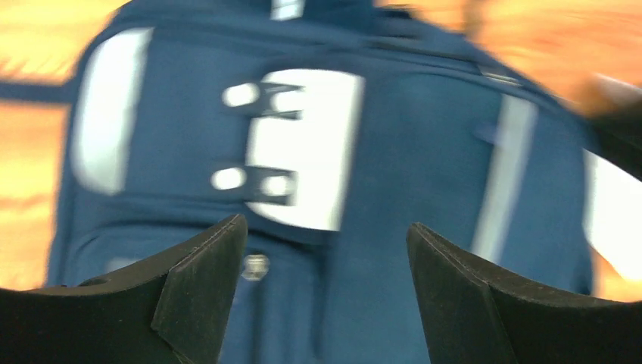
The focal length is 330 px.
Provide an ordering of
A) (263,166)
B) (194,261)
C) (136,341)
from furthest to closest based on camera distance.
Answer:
(263,166) > (194,261) > (136,341)

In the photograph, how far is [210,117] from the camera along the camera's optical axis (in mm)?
224

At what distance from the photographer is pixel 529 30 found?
0.343 m

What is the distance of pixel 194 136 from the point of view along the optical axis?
0.221 metres

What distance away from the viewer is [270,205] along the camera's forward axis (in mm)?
228

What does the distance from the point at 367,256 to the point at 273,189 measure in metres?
0.082

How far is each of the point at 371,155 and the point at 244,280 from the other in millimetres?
127

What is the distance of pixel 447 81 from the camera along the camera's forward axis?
0.231m

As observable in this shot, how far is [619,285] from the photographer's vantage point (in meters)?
0.357

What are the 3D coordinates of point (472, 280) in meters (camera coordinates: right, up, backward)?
(0.037, -0.024, -0.082)

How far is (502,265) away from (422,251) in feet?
0.452

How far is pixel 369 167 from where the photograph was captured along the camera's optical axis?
22.8cm

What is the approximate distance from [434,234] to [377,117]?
0.411 feet

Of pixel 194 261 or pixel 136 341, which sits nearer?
pixel 136 341

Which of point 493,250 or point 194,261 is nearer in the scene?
point 194,261

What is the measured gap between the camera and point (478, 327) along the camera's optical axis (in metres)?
0.078

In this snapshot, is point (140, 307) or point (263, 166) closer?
point (140, 307)

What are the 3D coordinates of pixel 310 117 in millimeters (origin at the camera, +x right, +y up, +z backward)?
(-12, 47, -228)

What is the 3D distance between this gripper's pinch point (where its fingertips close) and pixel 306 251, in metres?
0.090

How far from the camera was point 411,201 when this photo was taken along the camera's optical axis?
0.233 metres

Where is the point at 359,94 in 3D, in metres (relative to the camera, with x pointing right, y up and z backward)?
(0.023, 0.064, -0.229)

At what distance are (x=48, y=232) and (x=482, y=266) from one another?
0.360m

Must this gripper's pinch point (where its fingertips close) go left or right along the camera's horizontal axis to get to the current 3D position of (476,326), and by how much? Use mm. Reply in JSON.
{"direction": "right", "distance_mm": 37}

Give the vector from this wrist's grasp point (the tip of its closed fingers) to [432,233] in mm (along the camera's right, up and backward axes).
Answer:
(41, 0, 26)

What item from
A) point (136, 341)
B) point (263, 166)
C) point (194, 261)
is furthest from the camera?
point (263, 166)

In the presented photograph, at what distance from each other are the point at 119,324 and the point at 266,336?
0.628ft

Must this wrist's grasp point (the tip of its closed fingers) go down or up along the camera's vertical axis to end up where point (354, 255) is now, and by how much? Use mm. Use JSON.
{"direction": "down", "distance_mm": 32}
